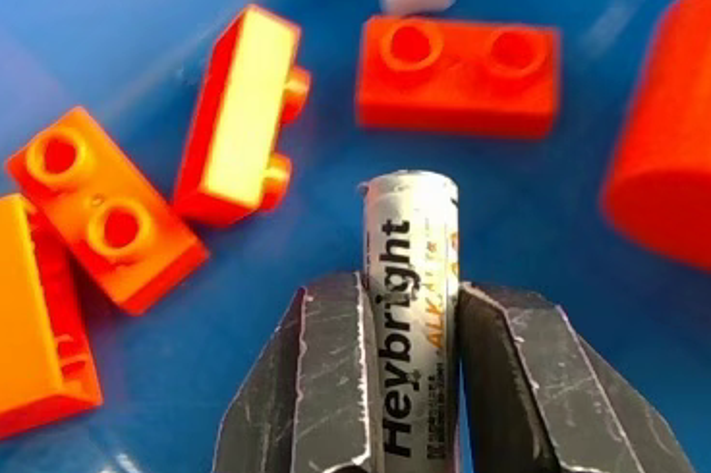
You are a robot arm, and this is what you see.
Q1. What is the camera-frame offset (left/right, up/down, forward/back) of the battery at [408, 203] relative to the orange brick at [116, 222]? In inches, please. Use signs: + is right and up and forward.
A1. (1.8, 0.0, -0.9)

Q2. Does the orange brick at [116, 222] stay within the width that fits between gripper fingers opened to 1.1 inches? Yes or no?
A2. Yes.

